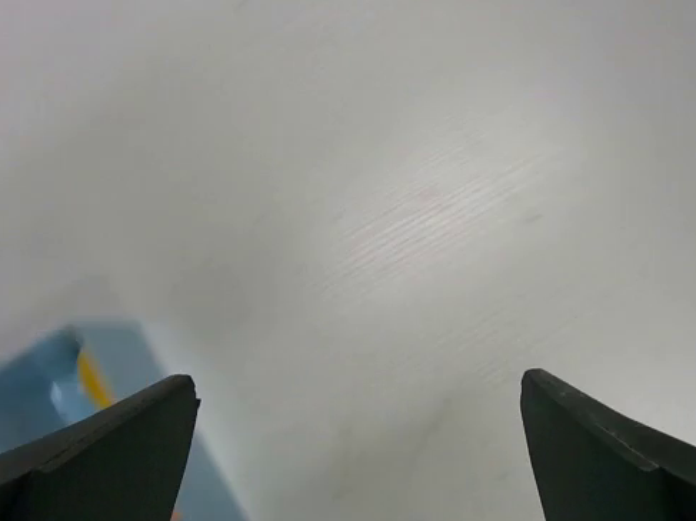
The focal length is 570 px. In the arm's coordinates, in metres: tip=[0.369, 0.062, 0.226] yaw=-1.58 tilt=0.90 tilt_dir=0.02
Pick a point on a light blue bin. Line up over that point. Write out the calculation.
Light blue bin: pixel (190, 496)
Going straight down, the gripper lands at: (383, 351)
Error right in the image ≈ -0.099 m
Error up in the image ≈ -0.072 m
Image right, in the arm's axes = (cos(yaw), sin(yaw)) = (cos(-1.58), sin(-1.58)) = (-0.009, -1.000)
Image up, in the arm's axes = (-sin(yaw), cos(yaw)) = (1.000, -0.009)
Move = error right · image right + error up · image up = -0.099 · (-0.009, -1.000) + (-0.072) · (1.000, -0.009) = (-0.071, 0.100) m
Goal = tip + move = (0.369, 0.062) + (-0.071, 0.100) = (0.298, 0.162) m
Distance to move = √((-0.071)² + 0.100²) = 0.123 m
Already lined up (within 0.02 m)? 0.123 ≥ 0.02, so no
